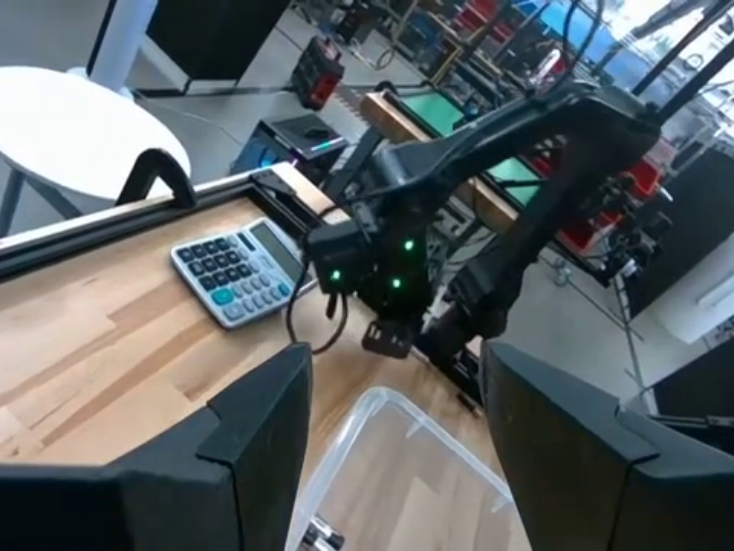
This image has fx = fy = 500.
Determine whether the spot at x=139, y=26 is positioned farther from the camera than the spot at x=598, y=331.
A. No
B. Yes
A
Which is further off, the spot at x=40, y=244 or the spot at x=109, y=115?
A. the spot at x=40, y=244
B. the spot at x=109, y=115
B
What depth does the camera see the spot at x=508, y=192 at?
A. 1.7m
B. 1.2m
A
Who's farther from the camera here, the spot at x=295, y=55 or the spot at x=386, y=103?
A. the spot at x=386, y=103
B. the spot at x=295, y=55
B
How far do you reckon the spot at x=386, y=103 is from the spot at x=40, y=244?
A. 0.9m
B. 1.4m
B
